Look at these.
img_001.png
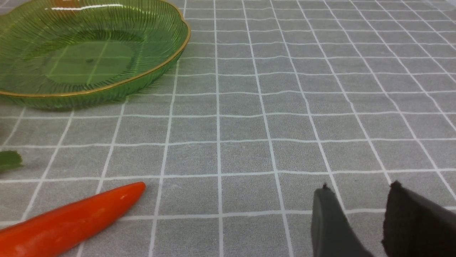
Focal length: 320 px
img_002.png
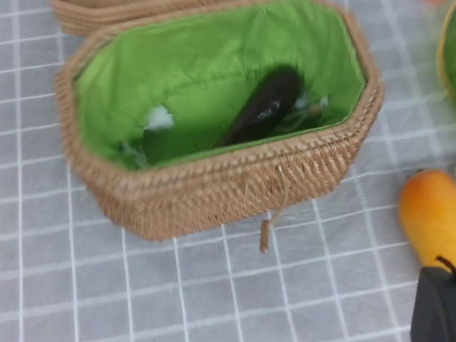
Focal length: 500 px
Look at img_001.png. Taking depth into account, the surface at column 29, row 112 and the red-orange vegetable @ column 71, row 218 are 169 millimetres apart.
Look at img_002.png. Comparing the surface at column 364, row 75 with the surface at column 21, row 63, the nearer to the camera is the surface at column 364, row 75.
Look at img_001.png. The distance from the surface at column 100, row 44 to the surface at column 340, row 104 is 310 millimetres.
